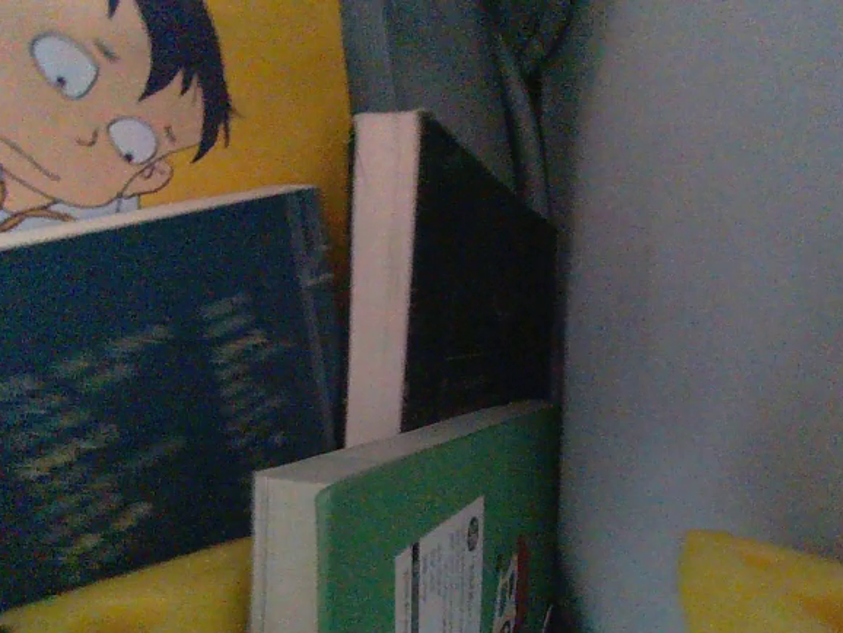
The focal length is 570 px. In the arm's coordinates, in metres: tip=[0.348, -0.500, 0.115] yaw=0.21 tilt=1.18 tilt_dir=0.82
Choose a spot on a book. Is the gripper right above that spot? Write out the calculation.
Book: at (363, 518)
Where the gripper would land: (426, 552)
Error right in the image ≈ -0.022 m
Error up in the image ≈ 0.009 m
Image right, in the arm's axes = (cos(yaw), sin(yaw)) = (cos(0.21), sin(0.21)) = (0.978, 0.208)
Image up, in the arm's axes = (-sin(yaw), cos(yaw)) = (-0.208, 0.978)
Move = error right × image right + error up × image up = -0.022 × (0.978, 0.208) + 0.009 × (-0.208, 0.978) = (-0.023, 0.004) m
New position = tip + move = (0.348, -0.500) + (-0.023, 0.004) = (0.325, -0.496) m
Distance to move = √((-0.023)² + 0.004²) = 0.023 m
Lined up (within 0.02 m)? 0.023 ≥ 0.02, so no
